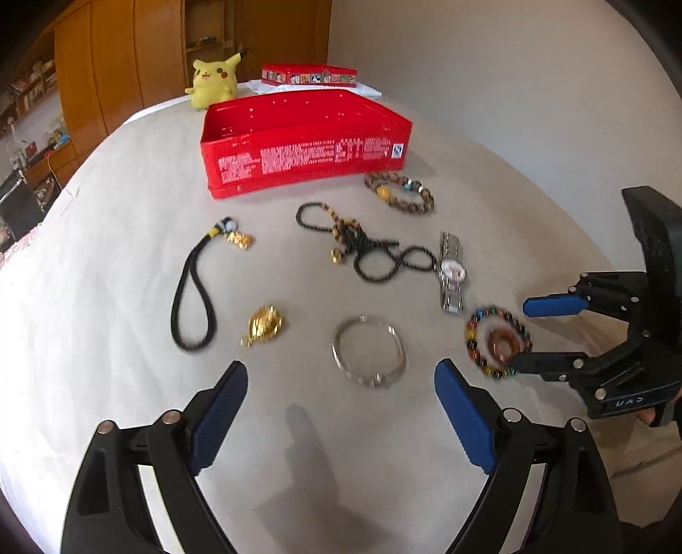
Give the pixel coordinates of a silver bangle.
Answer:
(369,356)

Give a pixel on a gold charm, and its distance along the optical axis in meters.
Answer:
(264, 326), 0.161 meters

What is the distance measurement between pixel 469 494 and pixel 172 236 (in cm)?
31.1

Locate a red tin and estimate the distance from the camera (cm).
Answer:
(309,77), 54.9 cm

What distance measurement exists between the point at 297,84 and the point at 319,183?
536mm

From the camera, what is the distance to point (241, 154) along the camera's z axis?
8.56 inches

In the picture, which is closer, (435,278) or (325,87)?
(435,278)

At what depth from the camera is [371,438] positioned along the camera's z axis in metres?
0.13

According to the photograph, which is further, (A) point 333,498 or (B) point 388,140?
(B) point 388,140

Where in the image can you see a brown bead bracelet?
(401, 194)

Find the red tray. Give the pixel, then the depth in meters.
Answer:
(305, 158), 0.250 meters

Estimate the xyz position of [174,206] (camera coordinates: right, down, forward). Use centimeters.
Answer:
(-18.3, -9.2, 23.7)

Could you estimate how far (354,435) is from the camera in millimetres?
129

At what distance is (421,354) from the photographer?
0.16m

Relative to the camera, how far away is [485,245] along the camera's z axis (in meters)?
0.24

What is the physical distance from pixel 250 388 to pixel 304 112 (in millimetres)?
453

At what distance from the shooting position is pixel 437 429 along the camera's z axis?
0.13 m

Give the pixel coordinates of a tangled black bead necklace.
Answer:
(367, 252)

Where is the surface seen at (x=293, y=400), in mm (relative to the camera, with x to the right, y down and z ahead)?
(-27, 63, 138)

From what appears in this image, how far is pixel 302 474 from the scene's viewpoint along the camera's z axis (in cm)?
11.3

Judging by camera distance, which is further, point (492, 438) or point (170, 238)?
point (170, 238)

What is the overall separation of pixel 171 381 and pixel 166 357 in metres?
0.02

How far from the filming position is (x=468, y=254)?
0.740 ft
